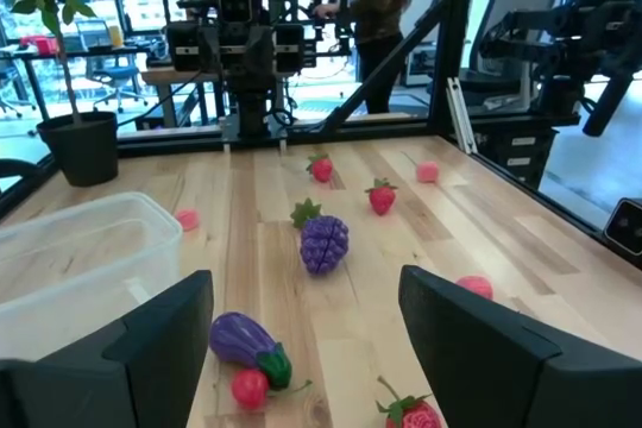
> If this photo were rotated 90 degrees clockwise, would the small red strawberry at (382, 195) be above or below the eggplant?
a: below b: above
a
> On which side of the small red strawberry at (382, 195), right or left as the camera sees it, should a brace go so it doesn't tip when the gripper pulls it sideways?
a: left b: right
a
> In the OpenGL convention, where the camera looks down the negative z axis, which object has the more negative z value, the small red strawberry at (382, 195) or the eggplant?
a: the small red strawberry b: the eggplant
a
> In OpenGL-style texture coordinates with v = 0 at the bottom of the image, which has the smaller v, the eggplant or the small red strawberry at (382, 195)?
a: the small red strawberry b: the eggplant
b
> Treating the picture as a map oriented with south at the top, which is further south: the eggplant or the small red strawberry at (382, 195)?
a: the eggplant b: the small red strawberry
b
